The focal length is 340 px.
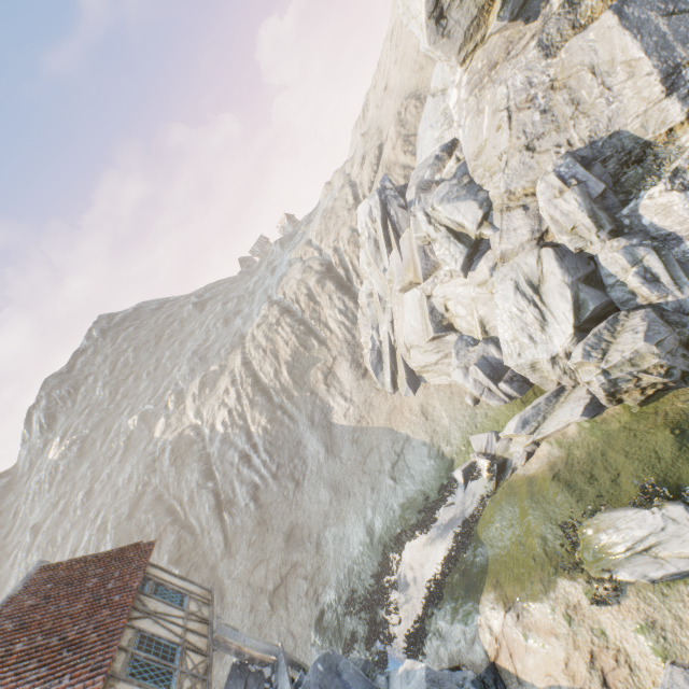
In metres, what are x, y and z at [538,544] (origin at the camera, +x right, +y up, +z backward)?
(7.38, -7.59, -13.09)

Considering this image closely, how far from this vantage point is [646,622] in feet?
29.6

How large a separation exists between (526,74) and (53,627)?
27440 mm

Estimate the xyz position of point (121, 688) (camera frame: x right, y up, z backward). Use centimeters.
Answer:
(-533, -821, -822)

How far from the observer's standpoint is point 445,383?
965 inches

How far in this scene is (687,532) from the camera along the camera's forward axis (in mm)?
9398

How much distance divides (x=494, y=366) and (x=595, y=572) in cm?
1126

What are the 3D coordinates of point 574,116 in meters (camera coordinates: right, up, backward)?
(10.11, 10.02, -15.16)

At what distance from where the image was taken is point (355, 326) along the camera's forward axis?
35906 mm

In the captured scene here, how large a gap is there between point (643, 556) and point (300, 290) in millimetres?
41162

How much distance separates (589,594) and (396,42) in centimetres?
6593

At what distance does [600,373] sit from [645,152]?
8.90m

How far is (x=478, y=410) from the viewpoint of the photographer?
69.1 feet

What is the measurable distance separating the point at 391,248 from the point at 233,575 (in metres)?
30.4

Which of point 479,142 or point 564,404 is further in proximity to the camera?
point 479,142

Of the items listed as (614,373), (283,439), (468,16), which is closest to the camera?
(614,373)

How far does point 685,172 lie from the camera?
12391 millimetres

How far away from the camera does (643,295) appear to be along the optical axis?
13.9 m

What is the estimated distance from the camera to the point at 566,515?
12711 mm

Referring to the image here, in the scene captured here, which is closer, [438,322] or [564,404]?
[564,404]

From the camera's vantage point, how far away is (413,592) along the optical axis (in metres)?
18.1

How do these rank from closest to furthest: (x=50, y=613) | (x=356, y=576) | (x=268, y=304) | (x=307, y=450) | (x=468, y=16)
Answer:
(x=50, y=613), (x=468, y=16), (x=356, y=576), (x=307, y=450), (x=268, y=304)
